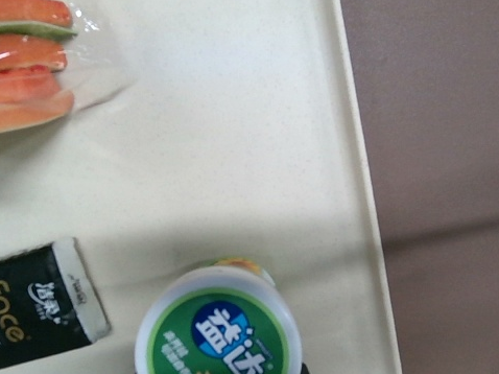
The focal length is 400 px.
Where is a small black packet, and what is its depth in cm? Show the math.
Location: (21, 308)
Endpoints: (0, 260), (29, 359)
Size in pixels = √((29 − 0)² + (359 − 260)²) = 103 px
Physical size ≈ 5.1 cm
Depth = focal length × physical size / size in pixels = 400 × 5.1 / 103 = 19.8 cm
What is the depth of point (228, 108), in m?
0.197
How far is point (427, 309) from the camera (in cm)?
21.8
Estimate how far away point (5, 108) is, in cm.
16.1
